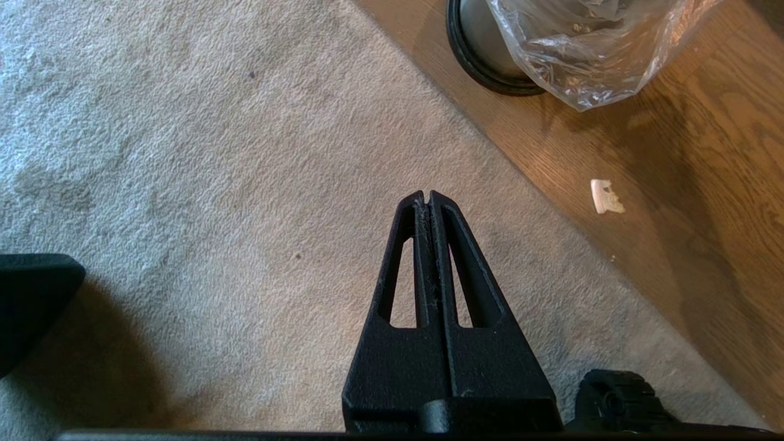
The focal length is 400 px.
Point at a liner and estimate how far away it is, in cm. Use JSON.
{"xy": [588, 43], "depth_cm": 36.2}
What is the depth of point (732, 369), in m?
0.640
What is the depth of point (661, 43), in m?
0.338
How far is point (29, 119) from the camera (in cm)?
59.7
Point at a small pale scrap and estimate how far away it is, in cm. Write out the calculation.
Position in the image: (606, 196)
Edges: (602, 179), (610, 211)
Size in the image = √((610 − 602)² + (211 − 179)²) = 33 px
Physical size ≈ 5.2 cm
Depth = focal length × physical size ÷ size in the image = 400 × 5.2 ÷ 33 = 63.0 cm
